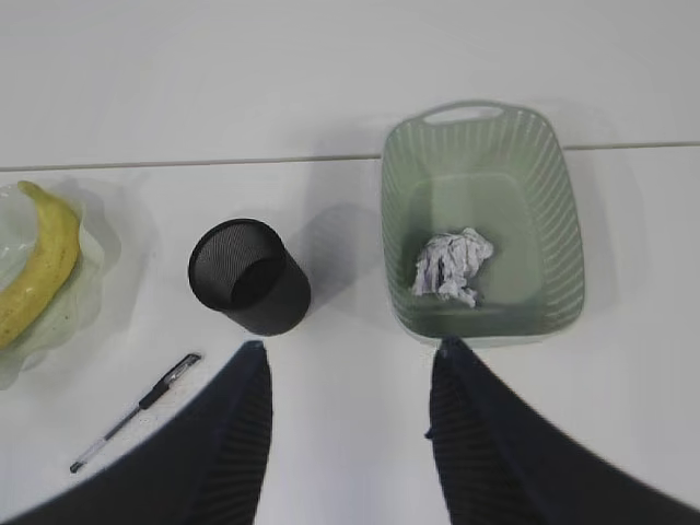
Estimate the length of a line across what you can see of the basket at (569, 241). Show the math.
Physical size: about 15.9 cm
Edge pixels: (382, 224), (576, 215)
Apparent size = sqrt((576 - 382)^2 + (224 - 215)^2) = 194 px
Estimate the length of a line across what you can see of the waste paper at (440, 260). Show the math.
Physical size: about 5.6 cm
Edge pixels: (419, 256), (479, 269)
Apparent size = sqrt((479 - 419)^2 + (269 - 256)^2) = 61 px
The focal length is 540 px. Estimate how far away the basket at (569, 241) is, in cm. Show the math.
Depth = focal length * physical size / apparent size = 540 * 15.9 / 194 = 44.3 cm
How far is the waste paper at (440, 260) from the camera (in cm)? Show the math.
Depth = focal length * physical size / apparent size = 540 * 5.6 / 61 = 49.6 cm
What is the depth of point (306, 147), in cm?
59.4
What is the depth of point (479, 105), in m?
0.47
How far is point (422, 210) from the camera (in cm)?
54.0
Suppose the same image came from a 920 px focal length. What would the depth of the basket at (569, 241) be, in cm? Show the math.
Depth = focal length * physical size / apparent size = 920 * 15.9 / 194 = 75.4 cm
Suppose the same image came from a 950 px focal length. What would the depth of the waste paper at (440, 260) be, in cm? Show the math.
Depth = focal length * physical size / apparent size = 950 * 5.6 / 61 = 87.2 cm
